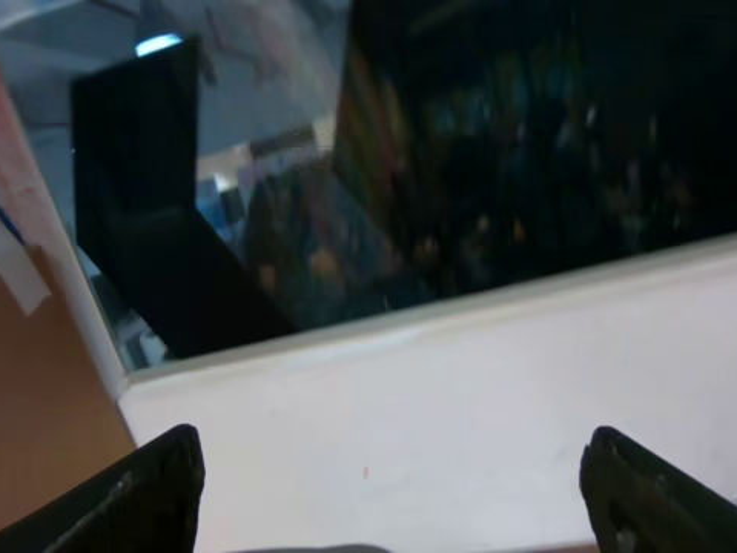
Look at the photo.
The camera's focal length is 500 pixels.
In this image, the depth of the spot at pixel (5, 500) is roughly 23 inches.
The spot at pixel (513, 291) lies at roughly 25 inches from the camera.
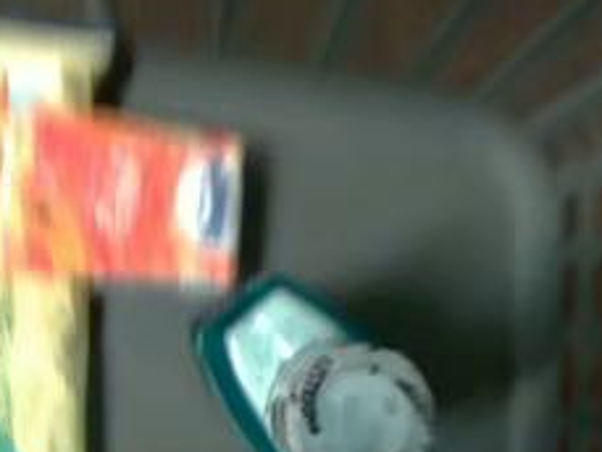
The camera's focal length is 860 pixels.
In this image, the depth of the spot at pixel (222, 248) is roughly 14 inches.
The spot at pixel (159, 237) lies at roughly 14 inches from the camera.
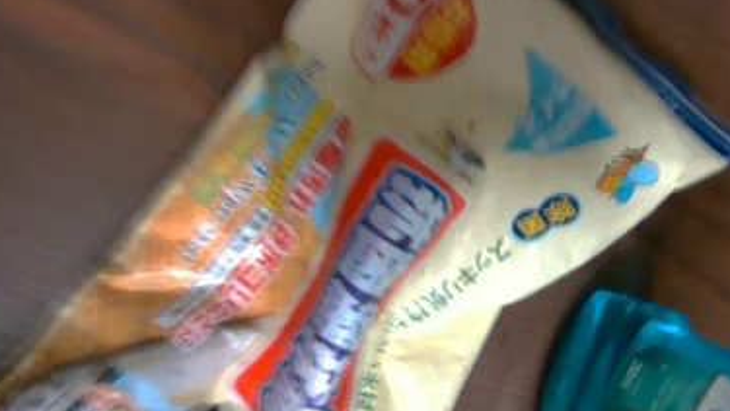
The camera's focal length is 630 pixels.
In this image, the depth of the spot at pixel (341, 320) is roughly 6 inches.
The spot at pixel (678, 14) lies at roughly 9 inches from the camera.
